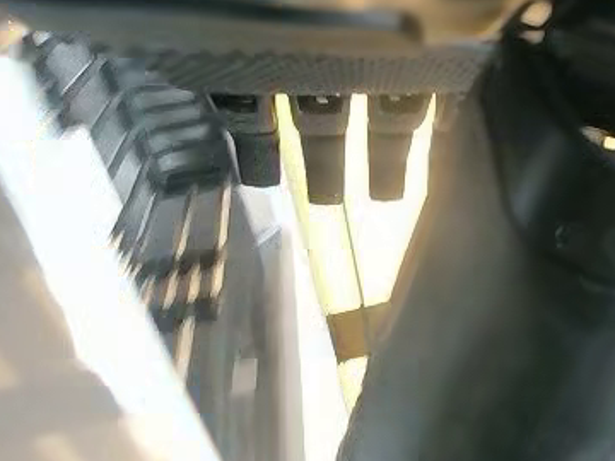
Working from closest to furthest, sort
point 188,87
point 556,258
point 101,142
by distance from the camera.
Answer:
point 556,258
point 188,87
point 101,142

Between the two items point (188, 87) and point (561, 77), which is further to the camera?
point (188, 87)

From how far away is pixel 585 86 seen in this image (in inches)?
1.98

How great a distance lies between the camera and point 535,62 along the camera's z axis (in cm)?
4.9

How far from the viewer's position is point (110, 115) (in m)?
0.483

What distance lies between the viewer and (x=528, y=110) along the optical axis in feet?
0.158

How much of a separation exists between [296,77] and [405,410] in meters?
0.049

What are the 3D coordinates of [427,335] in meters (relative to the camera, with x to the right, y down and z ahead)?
(0.014, 0.013, 0.060)

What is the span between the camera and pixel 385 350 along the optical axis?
6.8cm

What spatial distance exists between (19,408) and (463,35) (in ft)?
0.292

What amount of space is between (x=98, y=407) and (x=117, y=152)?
390 millimetres

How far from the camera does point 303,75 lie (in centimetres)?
7.6

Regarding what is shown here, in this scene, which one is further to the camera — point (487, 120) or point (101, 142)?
point (101, 142)

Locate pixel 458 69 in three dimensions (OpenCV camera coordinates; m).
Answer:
(0.020, -0.022, 0.068)

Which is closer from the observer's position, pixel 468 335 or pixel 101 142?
pixel 468 335

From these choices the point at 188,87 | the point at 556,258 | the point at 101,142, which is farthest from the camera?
the point at 101,142

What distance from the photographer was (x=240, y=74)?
0.078 m

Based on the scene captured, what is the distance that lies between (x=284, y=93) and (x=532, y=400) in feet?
0.188

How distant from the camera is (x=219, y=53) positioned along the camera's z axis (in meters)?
0.069

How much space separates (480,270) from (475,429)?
21 mm

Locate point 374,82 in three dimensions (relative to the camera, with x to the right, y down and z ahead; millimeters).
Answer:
(10, -21, 75)

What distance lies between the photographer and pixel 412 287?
6.2 cm
